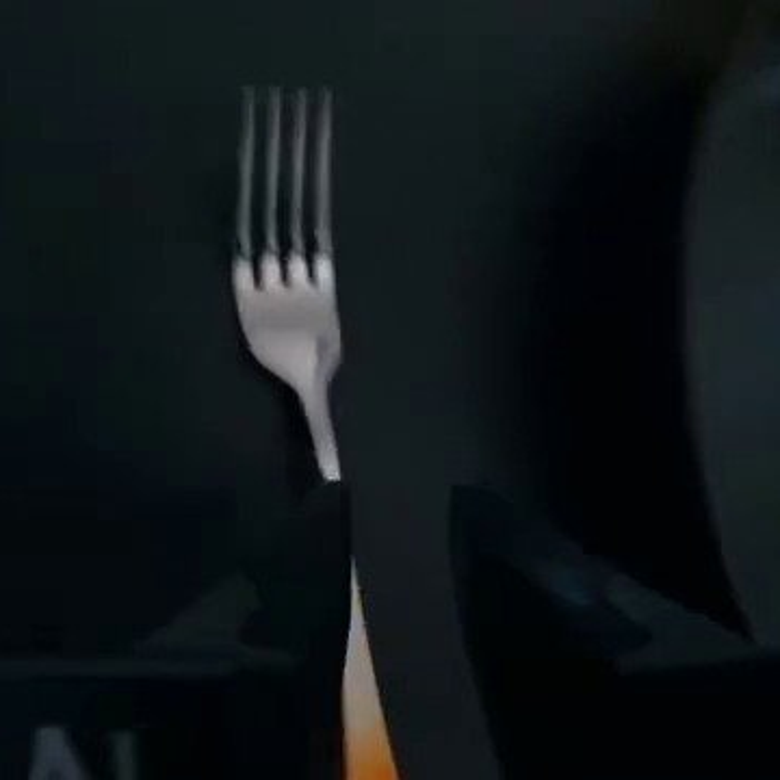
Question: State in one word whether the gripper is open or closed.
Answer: Open

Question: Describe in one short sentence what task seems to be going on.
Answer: The gripper seems to be positioned to pick up a fork from a dark surface.

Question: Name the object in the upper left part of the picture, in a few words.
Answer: A metal fork

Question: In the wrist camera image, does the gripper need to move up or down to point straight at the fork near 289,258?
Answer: Up

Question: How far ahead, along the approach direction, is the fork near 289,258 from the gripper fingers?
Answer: 0.047 m

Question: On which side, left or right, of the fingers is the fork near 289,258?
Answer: Left

